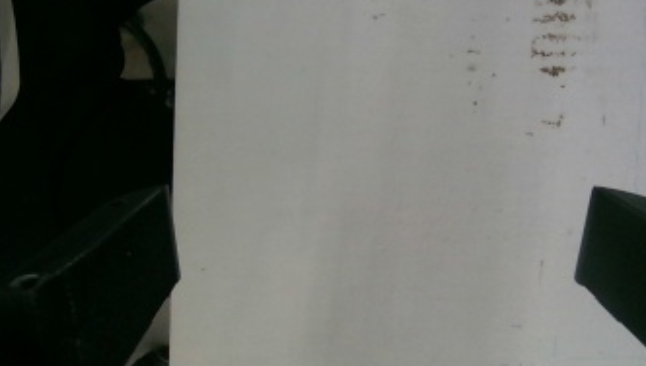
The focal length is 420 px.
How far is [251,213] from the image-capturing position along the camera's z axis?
0.869 ft

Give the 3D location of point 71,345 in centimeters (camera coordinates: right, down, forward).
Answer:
(-3.7, 2.4, 6.3)

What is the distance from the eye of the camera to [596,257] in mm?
90

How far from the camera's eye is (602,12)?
0.267m

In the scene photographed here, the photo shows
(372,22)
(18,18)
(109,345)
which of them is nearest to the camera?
(109,345)

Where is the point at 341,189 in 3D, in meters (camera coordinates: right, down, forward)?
(0.012, 0.004, 0.266)

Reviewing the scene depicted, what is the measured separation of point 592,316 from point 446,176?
0.138 metres

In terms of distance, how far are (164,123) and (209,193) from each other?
0.180 meters

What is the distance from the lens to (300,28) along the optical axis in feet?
0.853

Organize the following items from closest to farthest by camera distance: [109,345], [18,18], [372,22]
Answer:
[109,345], [372,22], [18,18]

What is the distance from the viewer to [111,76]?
0.405 m

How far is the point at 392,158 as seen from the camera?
0.266 metres

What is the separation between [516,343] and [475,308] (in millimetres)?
37

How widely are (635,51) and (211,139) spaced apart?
0.921ft

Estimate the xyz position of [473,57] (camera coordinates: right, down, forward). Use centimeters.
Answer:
(9.6, -8.0, 26.5)

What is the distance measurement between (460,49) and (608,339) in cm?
21.8

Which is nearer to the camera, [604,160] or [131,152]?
[604,160]

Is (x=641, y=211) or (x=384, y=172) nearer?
(x=641, y=211)

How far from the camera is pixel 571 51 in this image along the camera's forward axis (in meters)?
0.267

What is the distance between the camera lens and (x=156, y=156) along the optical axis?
39.4 cm

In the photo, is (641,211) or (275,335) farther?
(275,335)

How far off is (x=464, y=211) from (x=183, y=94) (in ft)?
0.624

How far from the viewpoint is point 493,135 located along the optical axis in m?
0.268
